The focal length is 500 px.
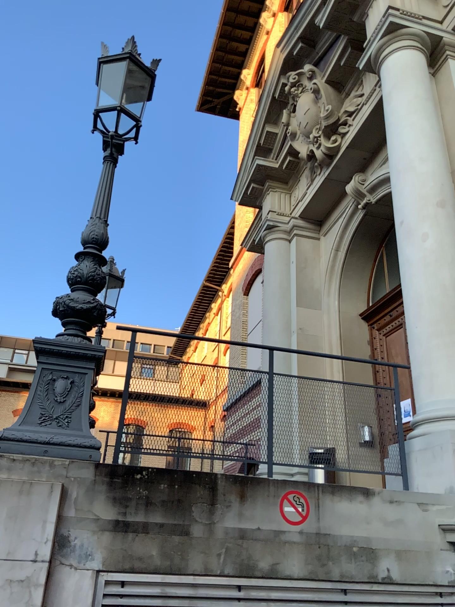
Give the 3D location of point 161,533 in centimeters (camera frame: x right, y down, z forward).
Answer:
(-37, 134, 284)

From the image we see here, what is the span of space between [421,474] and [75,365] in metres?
2.66

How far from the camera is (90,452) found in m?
2.98

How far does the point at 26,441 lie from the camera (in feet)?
9.55

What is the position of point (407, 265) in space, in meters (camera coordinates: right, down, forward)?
(1.68, -0.29, 4.65)

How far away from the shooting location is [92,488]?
283 cm

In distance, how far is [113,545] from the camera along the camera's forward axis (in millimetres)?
2750

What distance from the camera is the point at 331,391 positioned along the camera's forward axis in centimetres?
387

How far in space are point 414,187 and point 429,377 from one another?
1.91 metres

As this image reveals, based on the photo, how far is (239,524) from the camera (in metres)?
2.96

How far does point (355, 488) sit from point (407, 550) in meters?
0.47

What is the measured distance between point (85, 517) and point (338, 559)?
1.53 meters

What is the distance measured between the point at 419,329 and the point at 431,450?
41.4 inches

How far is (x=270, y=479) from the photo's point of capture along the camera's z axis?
3.20 m

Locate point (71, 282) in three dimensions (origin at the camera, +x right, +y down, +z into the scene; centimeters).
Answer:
(-110, -11, 355)

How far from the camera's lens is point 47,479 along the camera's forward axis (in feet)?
9.00

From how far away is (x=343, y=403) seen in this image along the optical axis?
388 centimetres
